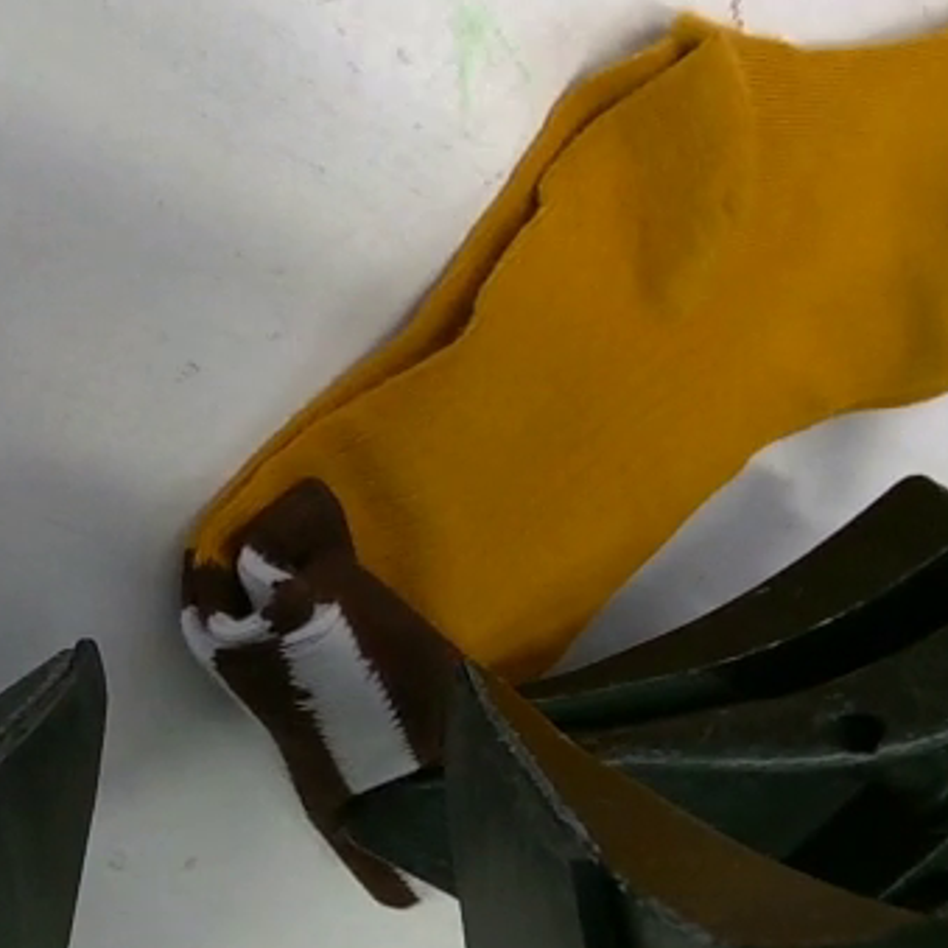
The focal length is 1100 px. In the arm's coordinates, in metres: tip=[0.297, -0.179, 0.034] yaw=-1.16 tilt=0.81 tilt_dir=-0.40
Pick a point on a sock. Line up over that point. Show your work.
Sock: pixel (750, 236)
Spot straight below the gripper: (231, 653)
Error right in the image ~ 0.121 m
Error up in the image ~ 0.053 m
Image right, in the arm's axes = (cos(yaw), sin(yaw)) = (cos(-1.16), sin(-1.16)) = (0.399, -0.917)
Image up, in the arm's axes = (-sin(yaw), cos(yaw)) = (0.917, 0.399)
Move = error right * image right + error up * image up = 0.121 * (0.399, -0.917) + 0.053 * (0.917, 0.399) = (0.097, -0.090) m
Target = tip + move = (0.297, -0.179) + (0.097, -0.090) = (0.394, -0.269) m
Length of the move = sqrt(0.097**2 + (-0.090)**2) = 0.132 m
Lined up already (within 0.02 m)? 0.132 >= 0.02, so no
